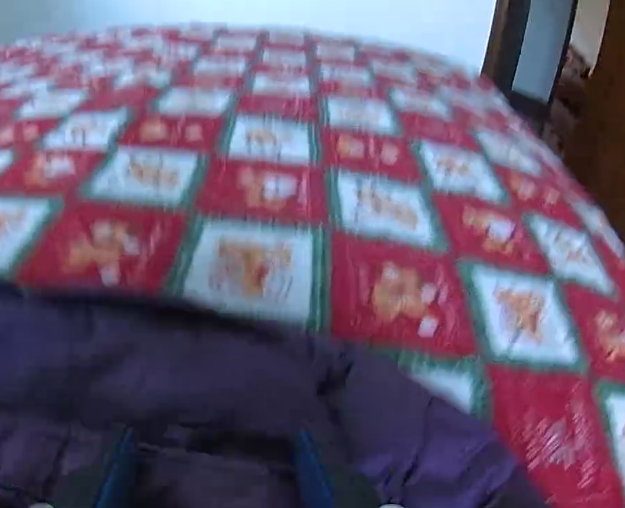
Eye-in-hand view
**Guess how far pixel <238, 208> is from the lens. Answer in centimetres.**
29.8 centimetres

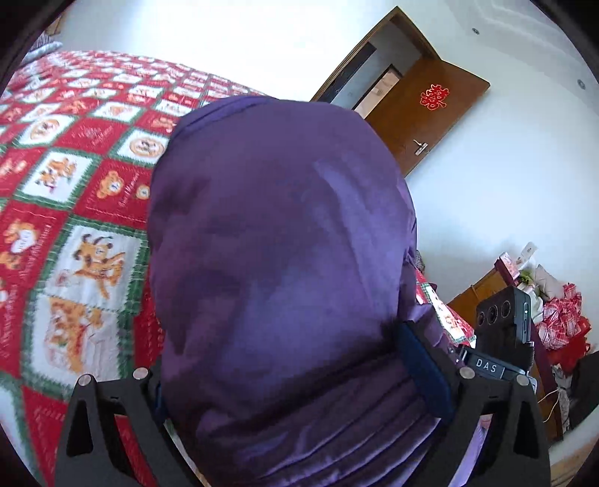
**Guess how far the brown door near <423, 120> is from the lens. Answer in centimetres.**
169.4 centimetres

